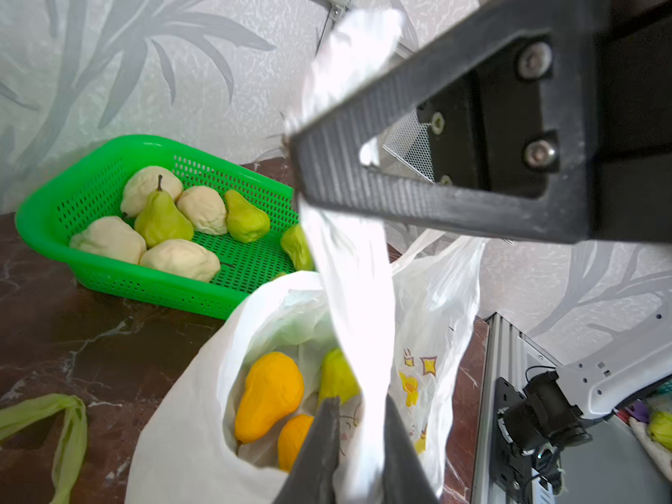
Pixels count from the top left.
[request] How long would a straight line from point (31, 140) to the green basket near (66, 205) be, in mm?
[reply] 134
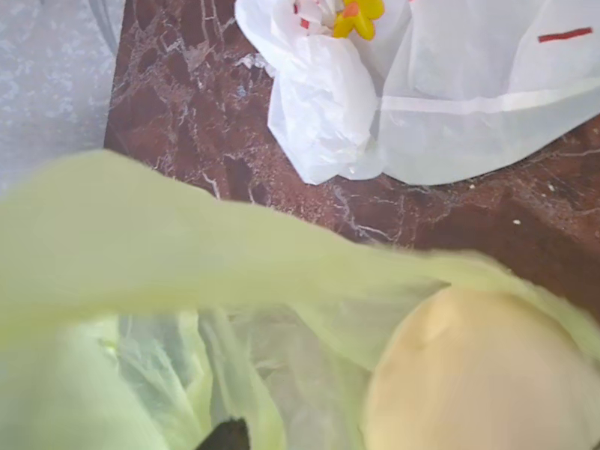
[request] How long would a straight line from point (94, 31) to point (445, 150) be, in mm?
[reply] 478
